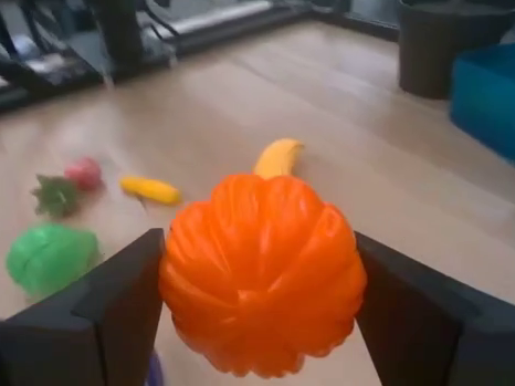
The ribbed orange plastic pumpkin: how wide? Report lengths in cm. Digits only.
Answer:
4.7
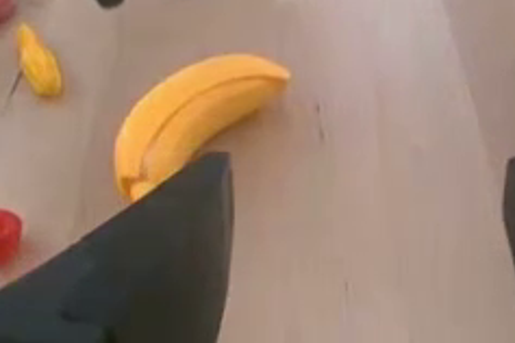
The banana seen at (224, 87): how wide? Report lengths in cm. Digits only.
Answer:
3.4
